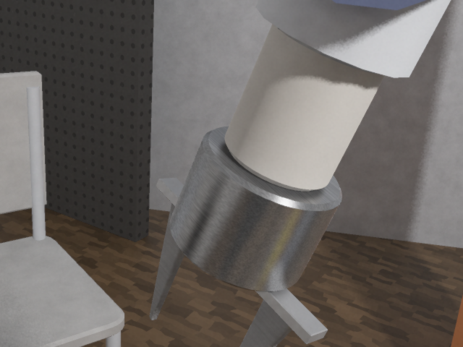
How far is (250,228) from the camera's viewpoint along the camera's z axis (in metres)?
0.28

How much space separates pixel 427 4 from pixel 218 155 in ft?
0.35

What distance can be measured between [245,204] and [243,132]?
3.2 cm

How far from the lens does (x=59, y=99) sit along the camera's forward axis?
2.47 meters

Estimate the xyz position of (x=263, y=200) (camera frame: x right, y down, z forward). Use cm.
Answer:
(1.4, 1.2, 27.1)

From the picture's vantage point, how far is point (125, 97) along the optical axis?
2.28m

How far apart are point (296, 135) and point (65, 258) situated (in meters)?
1.21

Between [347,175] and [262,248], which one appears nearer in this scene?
[262,248]

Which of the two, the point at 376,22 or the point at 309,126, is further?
the point at 309,126

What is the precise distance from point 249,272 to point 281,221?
3.0 centimetres

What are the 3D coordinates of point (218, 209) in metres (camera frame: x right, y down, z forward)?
(-0.006, 0.016, 0.281)

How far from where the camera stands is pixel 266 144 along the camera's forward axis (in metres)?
0.27

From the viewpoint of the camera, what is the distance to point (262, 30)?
242.6cm

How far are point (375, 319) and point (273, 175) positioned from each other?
6.275 feet

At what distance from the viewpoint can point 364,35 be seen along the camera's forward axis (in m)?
0.24

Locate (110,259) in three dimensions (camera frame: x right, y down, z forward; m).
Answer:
(-0.449, 0.318, 2.325)

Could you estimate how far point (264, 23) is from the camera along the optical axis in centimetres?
241.7

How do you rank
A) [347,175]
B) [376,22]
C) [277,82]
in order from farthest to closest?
[347,175] → [277,82] → [376,22]

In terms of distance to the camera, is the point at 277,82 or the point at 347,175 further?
the point at 347,175

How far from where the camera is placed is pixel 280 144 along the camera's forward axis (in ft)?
0.89

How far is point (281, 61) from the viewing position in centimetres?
26.2

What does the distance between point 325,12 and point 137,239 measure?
7.496ft

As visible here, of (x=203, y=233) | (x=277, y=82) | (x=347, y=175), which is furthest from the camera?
(x=347, y=175)
